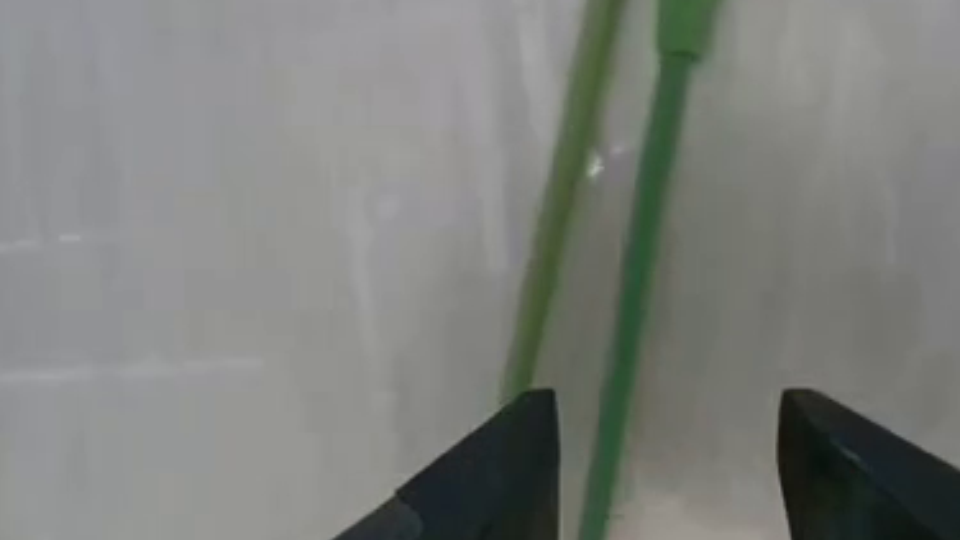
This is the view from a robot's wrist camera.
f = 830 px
[INFO] Tool tip up/down in camera frame to the green stem seen at column 636, row 257: Up.
[INFO] the green stem seen at column 636, row 257 lateral offset from jaws: Left by 0.4 centimetres.
[INFO] fingertip advance needed to reach the green stem seen at column 636, row 257: 1.7 centimetres.
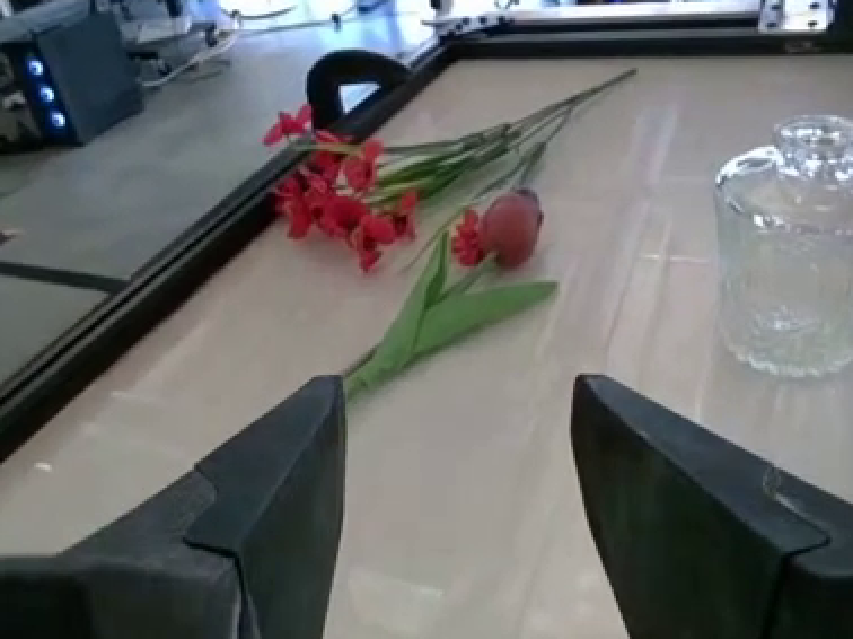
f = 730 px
[INFO] the dark-red bud seen at column 508, row 226 lateral offset from jaws: Right by 5.3 centimetres.
[INFO] fingertip advance needed to reach the dark-red bud seen at column 508, row 226: 29.3 centimetres.
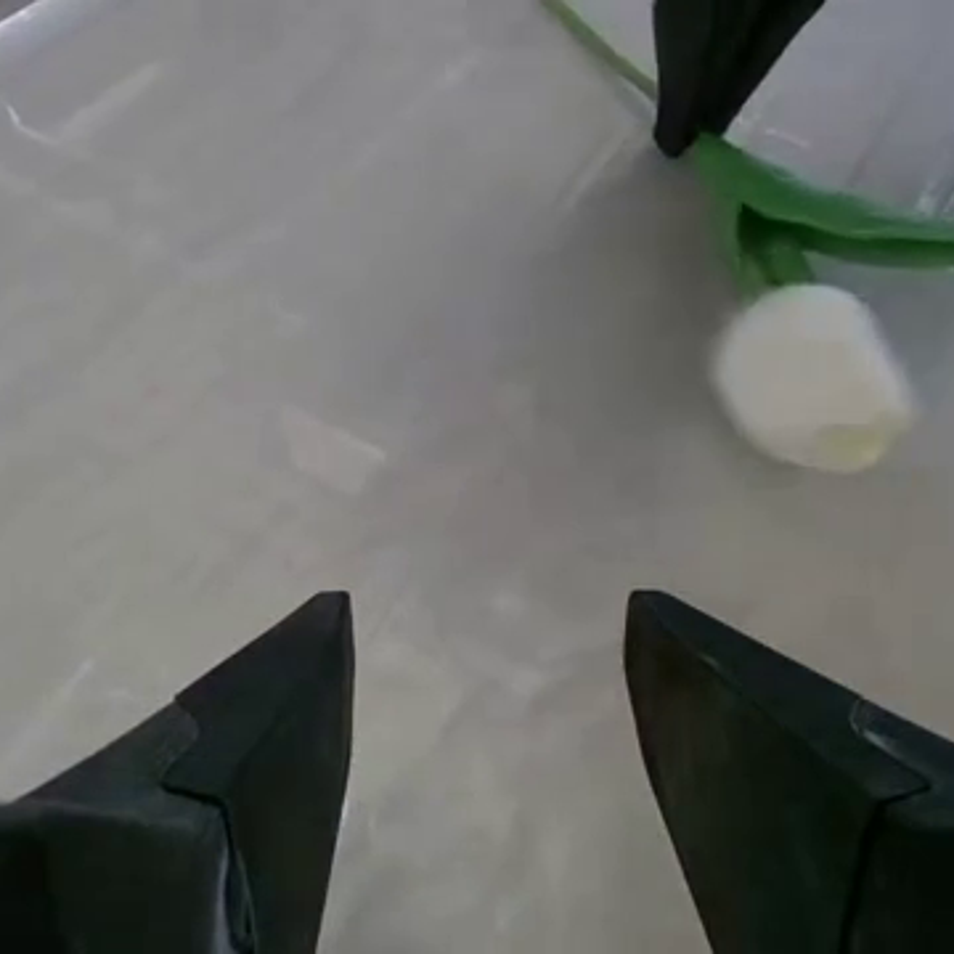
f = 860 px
[INFO] the white bud seen at column 814, row 380 lateral offset from jaws: Right by 8.3 centimetres.
[INFO] fingertip advance needed to reach the white bud seen at column 814, row 380: 9.8 centimetres.
